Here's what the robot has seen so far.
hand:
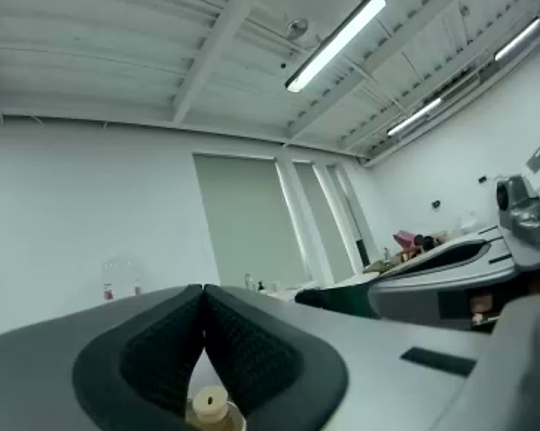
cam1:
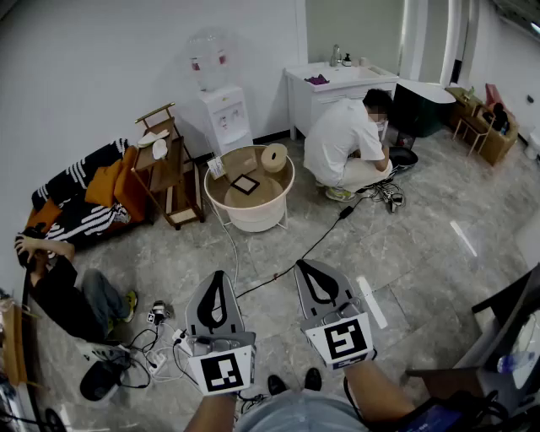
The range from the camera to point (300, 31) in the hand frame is 140 centimeters.
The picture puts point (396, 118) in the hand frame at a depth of 383 centimeters.
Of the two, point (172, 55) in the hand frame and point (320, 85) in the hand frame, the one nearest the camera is point (172, 55) in the hand frame.
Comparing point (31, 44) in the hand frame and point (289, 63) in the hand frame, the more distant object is point (289, 63) in the hand frame.
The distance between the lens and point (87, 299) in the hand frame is 133 centimeters.
